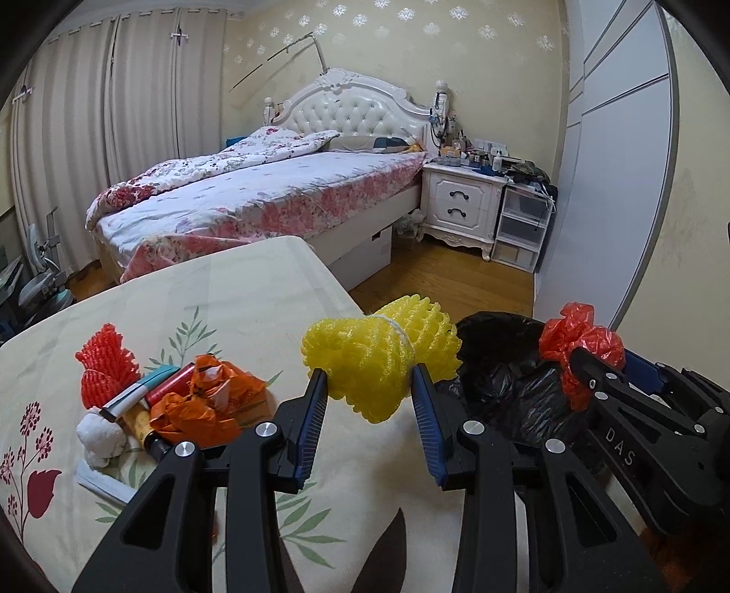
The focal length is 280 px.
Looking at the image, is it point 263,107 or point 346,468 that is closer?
point 346,468

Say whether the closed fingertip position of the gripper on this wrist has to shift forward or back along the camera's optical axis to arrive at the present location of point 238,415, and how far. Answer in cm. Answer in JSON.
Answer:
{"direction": "forward", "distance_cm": 4.4}

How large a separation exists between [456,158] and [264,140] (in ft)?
5.294

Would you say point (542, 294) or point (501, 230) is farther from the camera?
point (501, 230)

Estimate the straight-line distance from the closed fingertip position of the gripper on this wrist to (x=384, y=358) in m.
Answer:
0.028

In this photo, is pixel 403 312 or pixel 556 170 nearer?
pixel 403 312

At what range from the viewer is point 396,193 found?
1436 millimetres

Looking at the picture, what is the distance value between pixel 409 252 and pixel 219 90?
2835 millimetres

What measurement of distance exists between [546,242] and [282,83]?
2812 millimetres

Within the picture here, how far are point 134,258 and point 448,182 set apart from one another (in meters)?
1.656

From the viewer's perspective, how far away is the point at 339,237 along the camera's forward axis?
44.18 inches

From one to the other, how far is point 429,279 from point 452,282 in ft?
0.430

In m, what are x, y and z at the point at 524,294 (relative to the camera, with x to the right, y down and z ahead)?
(0.891, -0.068, 1.434)

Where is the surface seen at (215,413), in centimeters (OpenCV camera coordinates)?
(-9.2, 6.4, 14.1)

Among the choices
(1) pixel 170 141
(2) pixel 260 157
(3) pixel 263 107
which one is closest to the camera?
(2) pixel 260 157

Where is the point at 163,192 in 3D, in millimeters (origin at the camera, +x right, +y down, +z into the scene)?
(-967, -538, 972)

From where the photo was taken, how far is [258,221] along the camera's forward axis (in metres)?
0.726

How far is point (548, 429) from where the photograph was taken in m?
0.306

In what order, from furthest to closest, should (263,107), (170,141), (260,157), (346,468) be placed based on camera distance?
(263,107), (170,141), (260,157), (346,468)

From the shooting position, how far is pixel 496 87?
54.34 inches

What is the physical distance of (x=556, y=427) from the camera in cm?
29.8

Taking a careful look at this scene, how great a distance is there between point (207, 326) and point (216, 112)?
329.7 centimetres

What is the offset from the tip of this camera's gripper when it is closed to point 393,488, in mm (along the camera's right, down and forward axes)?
(15, 72, 9)

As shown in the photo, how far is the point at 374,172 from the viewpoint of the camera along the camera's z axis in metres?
1.200

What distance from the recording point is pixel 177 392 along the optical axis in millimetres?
165

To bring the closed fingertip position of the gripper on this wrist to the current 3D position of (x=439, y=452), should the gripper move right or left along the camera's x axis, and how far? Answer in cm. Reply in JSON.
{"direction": "right", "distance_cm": 1.9}

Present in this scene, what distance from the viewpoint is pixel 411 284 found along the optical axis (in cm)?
146.8
